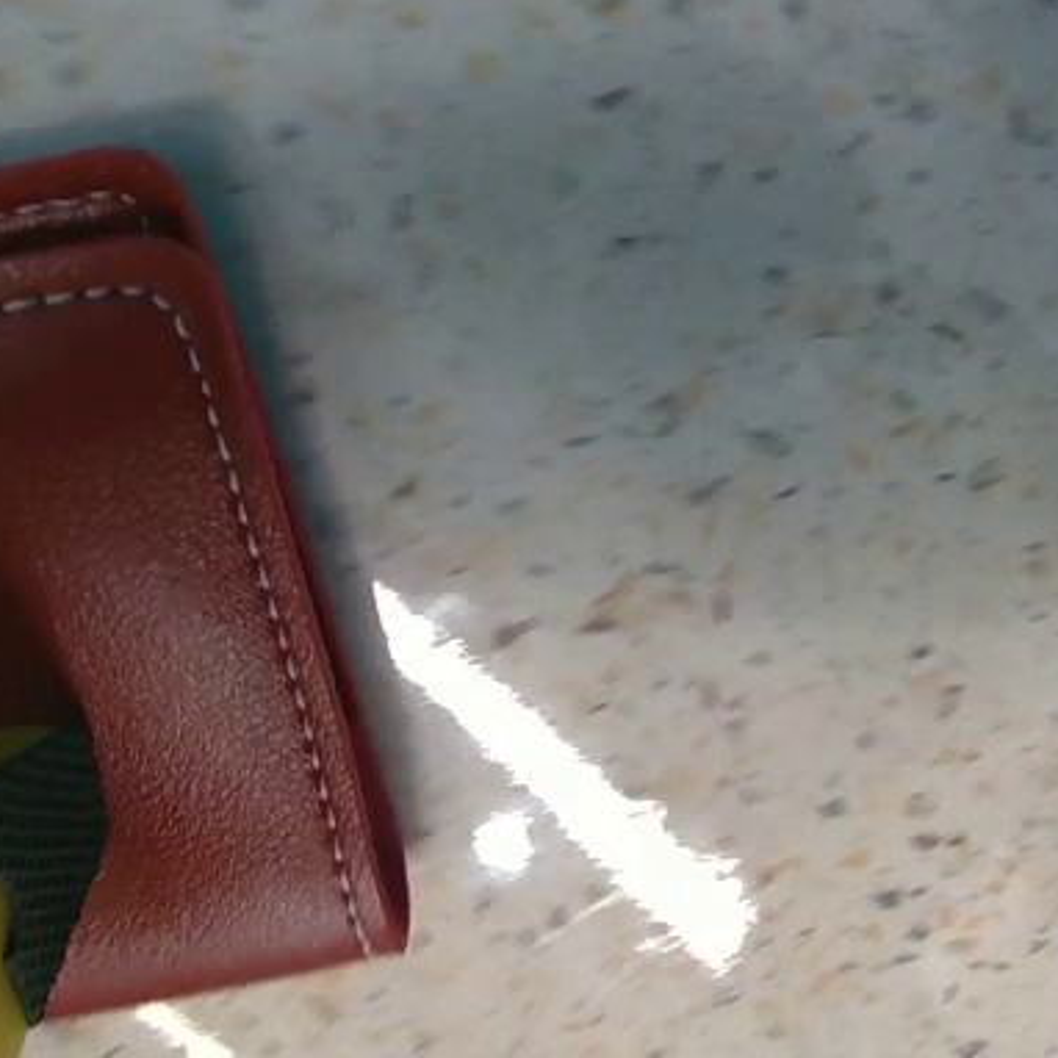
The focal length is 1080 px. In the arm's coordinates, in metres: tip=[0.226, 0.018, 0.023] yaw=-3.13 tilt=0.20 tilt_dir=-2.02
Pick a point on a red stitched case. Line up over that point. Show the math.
Red stitched case: pixel (20, 533)
Going straight down, the gripper lands at: (603, 693)
Error right in the image ≈ -0.051 m
Error up in the image ≈ 0.023 m
Image right, in the arm's axes = (cos(yaw), sin(yaw)) = (cos(-3.13), sin(-3.13)) = (-1.000, -0.012)
Image up, in the arm's axes = (-sin(yaw), cos(yaw)) = (0.012, -1.000)
Move = error right * image right + error up * image up = -0.051 * (-1.000, -0.012) + 0.023 * (0.012, -1.000) = (0.051, -0.022) m
New position = tip + move = (0.226, 0.018) + (0.051, -0.022) = (0.277, -0.004) m
Distance to move = sqrt(0.051^2 + (-0.022)^2) = 0.056 m
Lined up before moving (within 0.02 m)? 0.056 >= 0.02, so no
